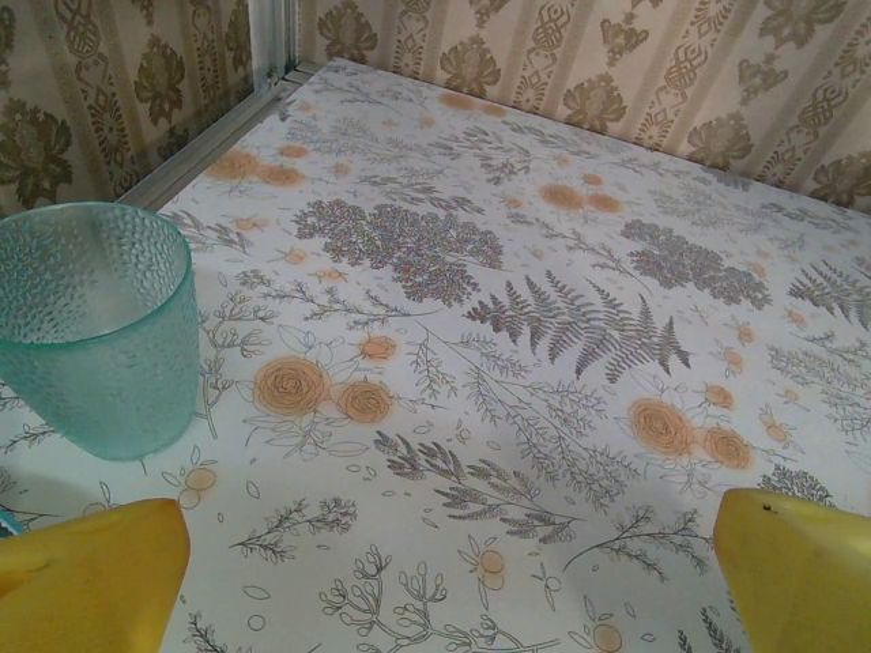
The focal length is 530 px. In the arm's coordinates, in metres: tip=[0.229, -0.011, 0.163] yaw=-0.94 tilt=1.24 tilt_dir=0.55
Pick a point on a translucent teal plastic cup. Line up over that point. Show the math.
Translucent teal plastic cup: at (98, 302)
Where the gripper would land: below the picture
Gap right in the picture ~ -0.138 m
Gap up in the picture ~ 0.134 m
Picture right, in the arm's axes = (cos(yaw), sin(yaw)) = (cos(-0.94), sin(-0.94)) = (0.590, -0.808)
Picture up, in the arm's axes = (-sin(yaw), cos(yaw)) = (0.808, 0.590)
Move = gap right * picture right + gap up * picture up = -0.138 * (0.590, -0.808) + 0.134 * (0.808, 0.590) = (0.027, 0.191) m
New position = tip + move = (0.229, -0.011) + (0.027, 0.191) = (0.256, 0.180) m
Distance to move = sqrt(0.027**2 + 0.191**2) = 0.193 m
Already lined up (within 0.02 m)? 0.193 >= 0.02, so no
